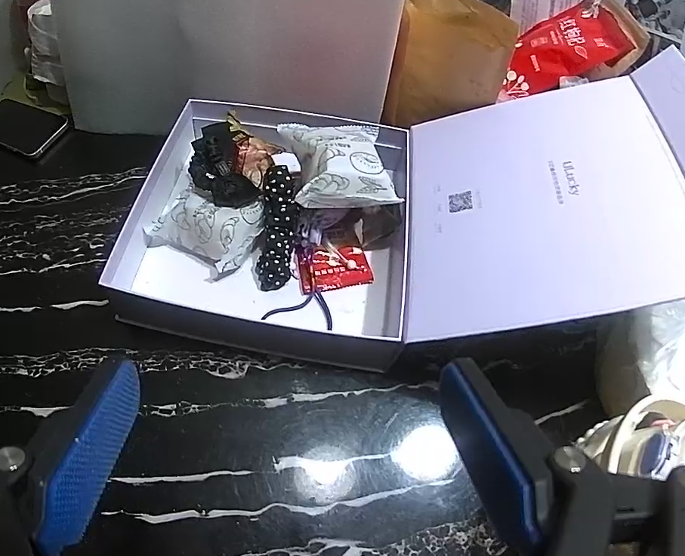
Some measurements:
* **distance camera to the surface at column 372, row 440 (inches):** 14
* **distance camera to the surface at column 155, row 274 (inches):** 15
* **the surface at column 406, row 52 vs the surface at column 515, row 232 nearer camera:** surface at column 515, row 232
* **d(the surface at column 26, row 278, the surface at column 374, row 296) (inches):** 12
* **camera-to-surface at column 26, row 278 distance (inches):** 14
